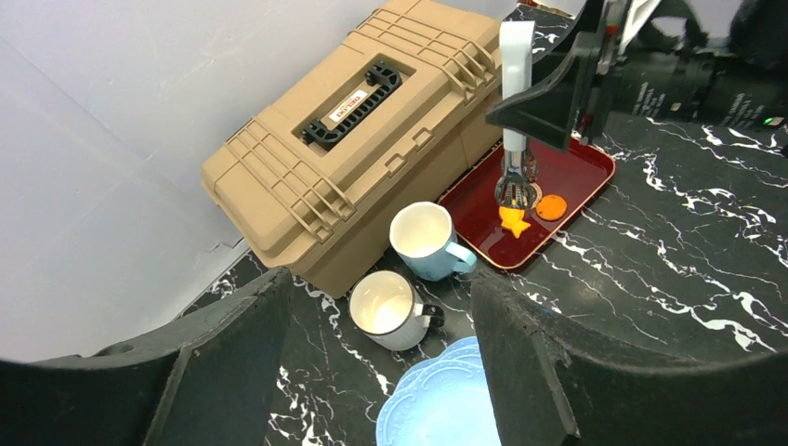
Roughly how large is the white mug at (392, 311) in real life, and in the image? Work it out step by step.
Physical size ≈ 11.5 cm
Edge pixels: (358, 283), (423, 337)
Apparent size = √((423 - 358)² + (337 - 283)²) = 85 px
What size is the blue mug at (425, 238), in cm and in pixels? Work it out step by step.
Physical size ≈ 11.2 cm
Edge pixels: (406, 207), (449, 275)
Apparent size = √((449 - 406)² + (275 - 207)²) = 80 px
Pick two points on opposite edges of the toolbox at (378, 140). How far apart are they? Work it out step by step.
Physical size ≈ 26.8 cm
Edge pixels: (310, 72), (437, 198)
Apparent size = √((437 - 310)² + (198 - 72)²) = 179 px
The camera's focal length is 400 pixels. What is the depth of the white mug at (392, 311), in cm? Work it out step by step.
Distance from the camera = focal length · physical size / apparent size = 400 · 11.5 / 85 = 54.1 cm
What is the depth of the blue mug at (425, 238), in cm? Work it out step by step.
Distance from the camera = focal length · physical size / apparent size = 400 · 11.2 / 80 = 56.0 cm
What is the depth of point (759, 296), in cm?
46.2
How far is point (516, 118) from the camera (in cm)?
35.2
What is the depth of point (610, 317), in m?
0.502
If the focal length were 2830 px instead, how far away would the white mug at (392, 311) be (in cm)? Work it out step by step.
Distance from the camera = focal length · physical size / apparent size = 2830 · 11.5 / 85 = 382.9 cm
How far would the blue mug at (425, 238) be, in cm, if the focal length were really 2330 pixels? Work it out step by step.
Distance from the camera = focal length · physical size / apparent size = 2330 · 11.2 / 80 = 326.2 cm
